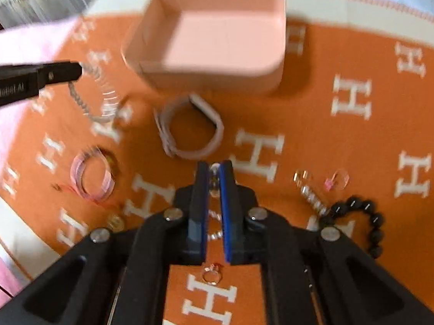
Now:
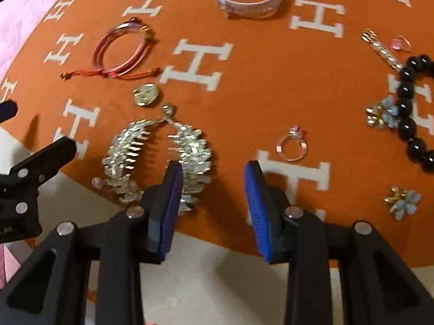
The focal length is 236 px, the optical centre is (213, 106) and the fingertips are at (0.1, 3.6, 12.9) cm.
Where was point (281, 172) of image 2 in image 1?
[203, 289]
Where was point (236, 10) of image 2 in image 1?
[178, 154]
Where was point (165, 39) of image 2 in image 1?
[126, 172]
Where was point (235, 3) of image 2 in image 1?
[176, 150]
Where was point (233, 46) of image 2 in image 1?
[175, 189]
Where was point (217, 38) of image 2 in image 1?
[164, 178]
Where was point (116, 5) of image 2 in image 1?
[87, 118]
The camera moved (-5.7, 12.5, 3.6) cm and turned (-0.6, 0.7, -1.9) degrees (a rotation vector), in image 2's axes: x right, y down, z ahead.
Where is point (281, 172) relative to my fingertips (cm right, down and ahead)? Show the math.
In image 1: (203, 289)
Lens distortion: too large to triangulate
Depth ~ 13.3 cm
Right of the camera ~ 4.1 cm
Down from the camera ~ 4.0 cm
From the fingertips = (right, down, depth) - fingertips = (4.1, 4.0, 13.3) - (0.1, 3.6, 12.9) = (4.0, 0.4, 0.4) cm
Would the fingertips close on that exact spot? maybe
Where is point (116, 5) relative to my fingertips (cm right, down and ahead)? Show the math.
In image 1: (87, 118)
Lens distortion: too large to triangulate
Depth ~ 24.4 cm
Right of the camera ~ -11.4 cm
Down from the camera ~ -11.9 cm
From the fingertips = (right, down, depth) - fingertips = (-11.4, -11.9, 24.4) - (0.1, 3.6, 12.9) = (-11.5, -15.5, 11.5) cm
Would the fingertips close on that exact spot? no
